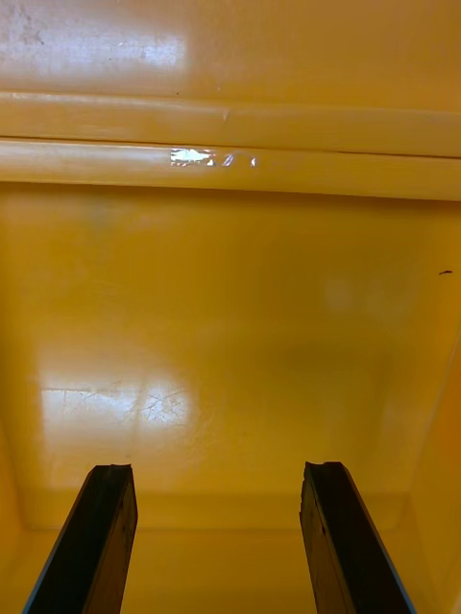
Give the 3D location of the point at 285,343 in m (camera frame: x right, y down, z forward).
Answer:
(0.041, 0.029, 0.238)

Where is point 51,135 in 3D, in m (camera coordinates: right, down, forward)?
(-0.060, -0.057, 0.133)

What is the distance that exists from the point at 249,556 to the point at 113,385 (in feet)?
0.579

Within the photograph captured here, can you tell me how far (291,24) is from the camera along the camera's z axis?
17.6cm

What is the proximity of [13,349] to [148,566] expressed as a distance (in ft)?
0.628

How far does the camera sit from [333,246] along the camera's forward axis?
215 mm

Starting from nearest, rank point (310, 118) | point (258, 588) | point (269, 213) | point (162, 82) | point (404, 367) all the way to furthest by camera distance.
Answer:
1. point (310, 118)
2. point (162, 82)
3. point (269, 213)
4. point (404, 367)
5. point (258, 588)

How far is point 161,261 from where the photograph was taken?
0.709 ft

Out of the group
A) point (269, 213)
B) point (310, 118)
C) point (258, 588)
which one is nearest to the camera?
point (310, 118)

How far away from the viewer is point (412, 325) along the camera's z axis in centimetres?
23.6

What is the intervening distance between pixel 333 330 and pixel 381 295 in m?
0.036

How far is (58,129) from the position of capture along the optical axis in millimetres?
132

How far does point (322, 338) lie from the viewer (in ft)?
0.779

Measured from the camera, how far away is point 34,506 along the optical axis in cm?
28.4

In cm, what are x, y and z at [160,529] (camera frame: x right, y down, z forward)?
(-4.8, 18.4, 29.7)

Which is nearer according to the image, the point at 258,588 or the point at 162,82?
the point at 162,82

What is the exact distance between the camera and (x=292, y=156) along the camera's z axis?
0.137 m

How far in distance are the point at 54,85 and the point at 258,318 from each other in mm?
163

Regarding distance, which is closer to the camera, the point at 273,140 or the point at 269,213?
the point at 273,140

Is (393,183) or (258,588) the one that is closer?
(393,183)

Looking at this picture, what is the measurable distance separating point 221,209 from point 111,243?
6.4 cm

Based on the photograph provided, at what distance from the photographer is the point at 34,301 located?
22.3 centimetres

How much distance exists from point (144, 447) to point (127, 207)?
0.547 feet
